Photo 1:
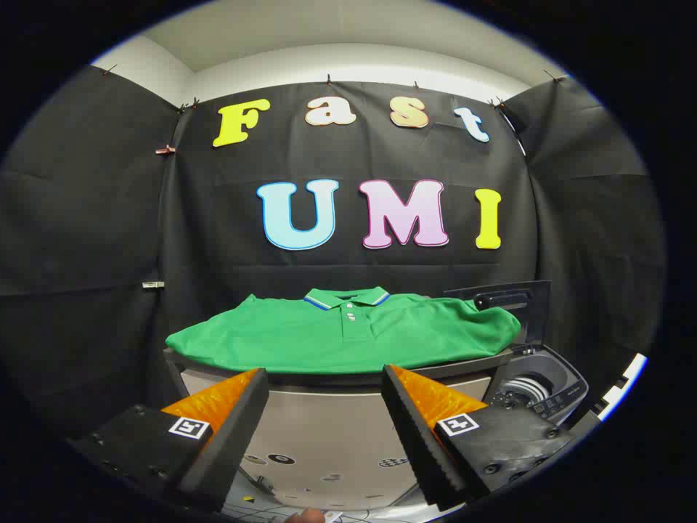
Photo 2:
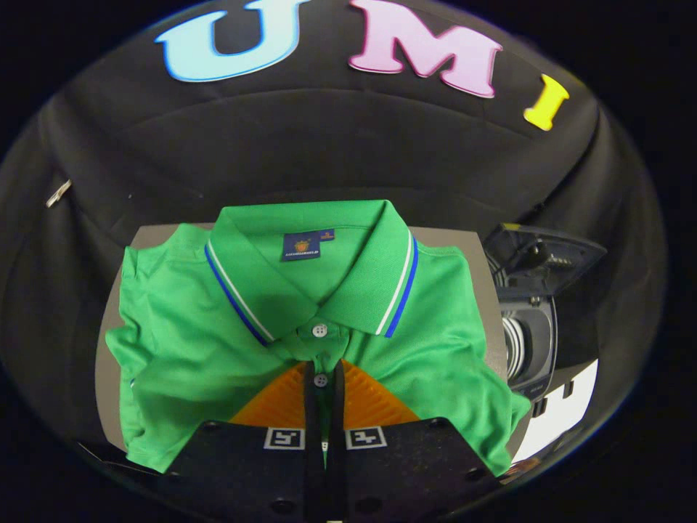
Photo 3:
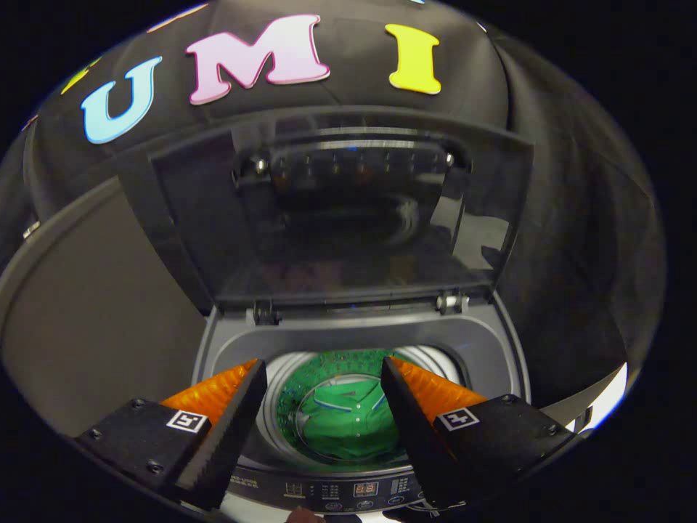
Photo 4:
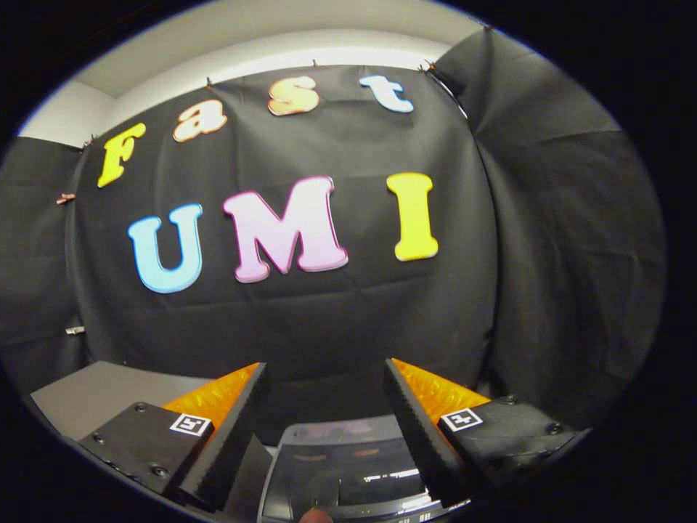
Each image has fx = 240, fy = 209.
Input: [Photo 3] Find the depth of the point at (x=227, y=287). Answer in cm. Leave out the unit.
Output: 24.0
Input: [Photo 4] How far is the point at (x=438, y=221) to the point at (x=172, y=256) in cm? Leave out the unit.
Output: 89.4
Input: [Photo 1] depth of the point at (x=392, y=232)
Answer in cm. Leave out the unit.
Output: 90.9
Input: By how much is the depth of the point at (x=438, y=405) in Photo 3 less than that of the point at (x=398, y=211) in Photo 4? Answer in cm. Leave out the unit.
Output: 64.2
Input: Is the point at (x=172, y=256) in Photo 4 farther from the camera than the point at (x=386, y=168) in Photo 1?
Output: no
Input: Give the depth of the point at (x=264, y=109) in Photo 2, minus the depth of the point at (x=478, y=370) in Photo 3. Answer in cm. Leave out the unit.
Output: 15.4
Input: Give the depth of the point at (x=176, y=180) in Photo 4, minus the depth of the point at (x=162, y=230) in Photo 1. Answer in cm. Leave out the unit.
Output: -15.6
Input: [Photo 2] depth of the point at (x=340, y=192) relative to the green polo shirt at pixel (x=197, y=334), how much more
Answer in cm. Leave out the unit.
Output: 53.8
